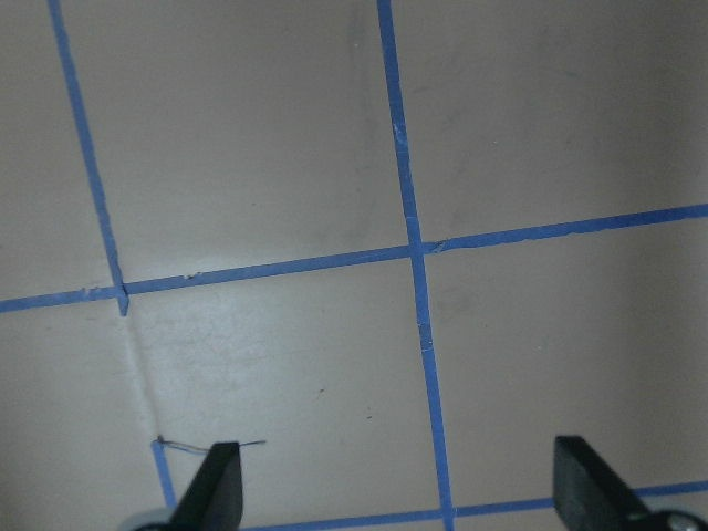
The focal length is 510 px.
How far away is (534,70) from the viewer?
381mm

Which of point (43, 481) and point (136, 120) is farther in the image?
point (43, 481)

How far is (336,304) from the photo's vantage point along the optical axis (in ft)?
1.39

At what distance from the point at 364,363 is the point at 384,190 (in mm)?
145

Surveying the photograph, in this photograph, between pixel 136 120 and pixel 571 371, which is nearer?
pixel 136 120

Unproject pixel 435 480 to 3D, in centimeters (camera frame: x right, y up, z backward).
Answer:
(6.9, -18.9, -45.3)

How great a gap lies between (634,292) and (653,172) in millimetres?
95

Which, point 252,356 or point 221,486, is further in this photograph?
point 252,356

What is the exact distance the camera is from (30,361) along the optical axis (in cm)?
44.4

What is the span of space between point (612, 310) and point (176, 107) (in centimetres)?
38.0

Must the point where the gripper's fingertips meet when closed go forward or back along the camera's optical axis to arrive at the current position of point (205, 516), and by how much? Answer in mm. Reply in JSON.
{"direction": "back", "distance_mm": 48}

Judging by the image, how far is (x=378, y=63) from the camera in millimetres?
384

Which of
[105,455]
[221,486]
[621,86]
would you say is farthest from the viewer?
[105,455]

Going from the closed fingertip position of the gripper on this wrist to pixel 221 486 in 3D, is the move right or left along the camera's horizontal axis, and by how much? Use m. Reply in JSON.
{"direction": "left", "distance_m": 0.044}

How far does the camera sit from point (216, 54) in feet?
1.27

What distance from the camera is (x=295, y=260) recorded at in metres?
0.42

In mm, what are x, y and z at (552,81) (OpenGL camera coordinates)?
(146, 137, -382)

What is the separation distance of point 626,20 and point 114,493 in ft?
1.89

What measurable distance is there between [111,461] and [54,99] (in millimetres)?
313

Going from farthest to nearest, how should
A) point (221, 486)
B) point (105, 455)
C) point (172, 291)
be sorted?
point (105, 455), point (172, 291), point (221, 486)

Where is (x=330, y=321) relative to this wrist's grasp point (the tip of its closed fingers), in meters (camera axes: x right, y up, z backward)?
(-0.033, 0.011, -0.266)

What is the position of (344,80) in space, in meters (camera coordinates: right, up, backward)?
(-0.009, 0.139, -0.387)

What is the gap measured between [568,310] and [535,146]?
0.13 metres

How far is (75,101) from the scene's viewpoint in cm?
39.7

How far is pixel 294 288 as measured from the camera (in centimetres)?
42.2

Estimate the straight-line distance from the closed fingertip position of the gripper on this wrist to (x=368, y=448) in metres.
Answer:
0.31

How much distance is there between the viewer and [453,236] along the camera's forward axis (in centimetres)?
40.8
